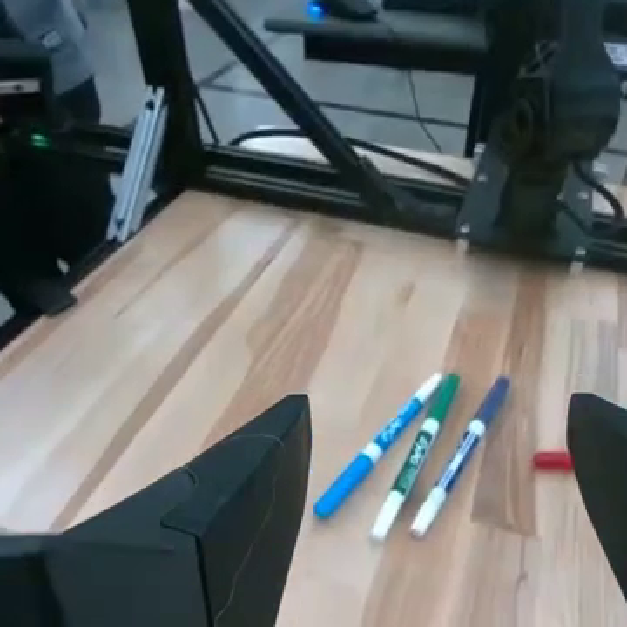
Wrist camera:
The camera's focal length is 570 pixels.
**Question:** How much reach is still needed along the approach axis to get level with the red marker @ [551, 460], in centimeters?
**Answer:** 21.0 cm

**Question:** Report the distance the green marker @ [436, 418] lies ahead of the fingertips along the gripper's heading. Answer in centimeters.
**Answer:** 23.7 cm

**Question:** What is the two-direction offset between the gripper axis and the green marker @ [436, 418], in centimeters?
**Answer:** Right by 2.4 cm / down by 14.3 cm

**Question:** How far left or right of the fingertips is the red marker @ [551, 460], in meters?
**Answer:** Right by 0.096 m

